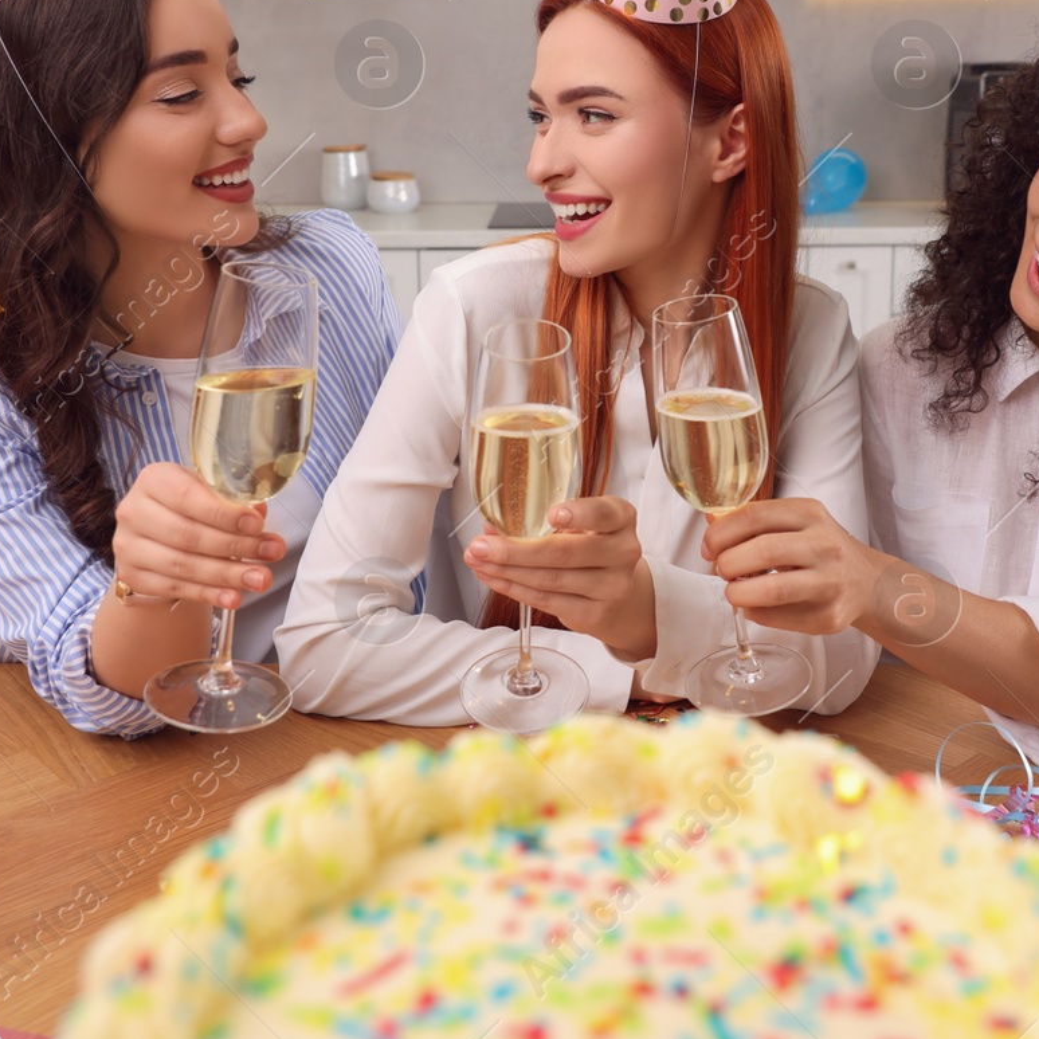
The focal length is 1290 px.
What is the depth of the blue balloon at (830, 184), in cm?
365.4
